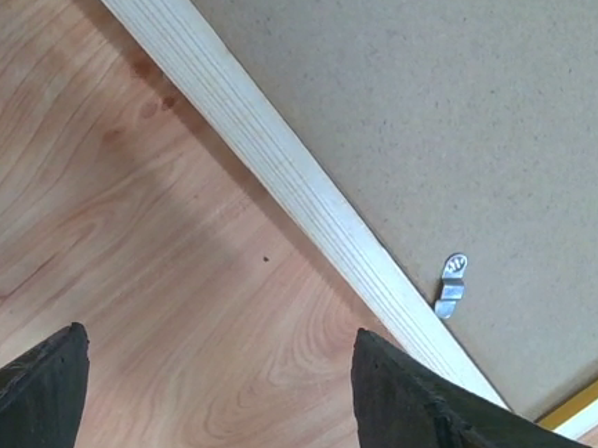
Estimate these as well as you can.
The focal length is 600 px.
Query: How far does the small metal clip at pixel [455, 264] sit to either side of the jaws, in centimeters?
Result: 8.1 centimeters right or so.
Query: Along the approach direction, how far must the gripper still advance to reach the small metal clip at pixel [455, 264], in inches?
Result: About 2.0 inches.
